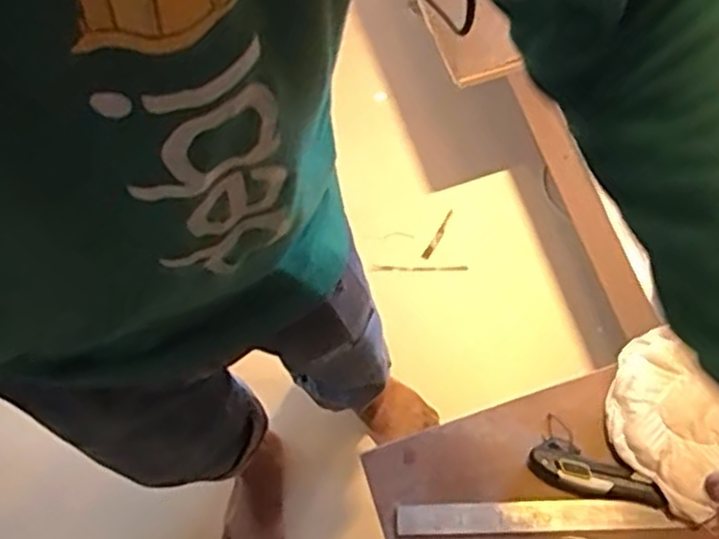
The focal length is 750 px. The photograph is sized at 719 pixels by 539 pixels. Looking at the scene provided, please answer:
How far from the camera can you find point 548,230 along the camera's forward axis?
1.418 meters

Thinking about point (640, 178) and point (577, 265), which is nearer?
point (640, 178)

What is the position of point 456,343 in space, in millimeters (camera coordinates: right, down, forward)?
(175, 133, 1336)

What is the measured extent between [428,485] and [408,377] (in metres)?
0.543

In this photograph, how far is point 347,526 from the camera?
123.8 cm

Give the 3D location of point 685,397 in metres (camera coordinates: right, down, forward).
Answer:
(0.336, 0.132, 0.746)

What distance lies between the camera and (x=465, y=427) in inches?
31.02

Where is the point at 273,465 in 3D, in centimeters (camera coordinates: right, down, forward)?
(-13.7, 31.9, 122.9)

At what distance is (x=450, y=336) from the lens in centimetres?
134.4

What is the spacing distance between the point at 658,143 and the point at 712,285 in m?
0.070

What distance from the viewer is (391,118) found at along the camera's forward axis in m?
1.514

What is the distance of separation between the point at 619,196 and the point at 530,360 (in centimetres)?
97.6

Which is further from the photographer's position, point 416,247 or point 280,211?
point 416,247

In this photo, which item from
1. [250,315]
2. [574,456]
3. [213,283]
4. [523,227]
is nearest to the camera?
[213,283]

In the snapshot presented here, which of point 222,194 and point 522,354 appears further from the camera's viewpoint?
point 522,354

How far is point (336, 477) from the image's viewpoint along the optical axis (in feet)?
4.167

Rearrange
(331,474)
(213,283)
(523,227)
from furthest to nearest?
1. (523,227)
2. (331,474)
3. (213,283)

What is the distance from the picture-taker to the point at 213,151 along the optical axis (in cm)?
30.0

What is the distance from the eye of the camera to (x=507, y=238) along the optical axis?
4.645 feet

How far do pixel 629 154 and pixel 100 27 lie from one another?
22.9 centimetres

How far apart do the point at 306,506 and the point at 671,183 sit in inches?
41.89

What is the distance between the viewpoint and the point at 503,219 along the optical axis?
143.2 cm

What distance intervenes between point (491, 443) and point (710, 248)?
1.606ft
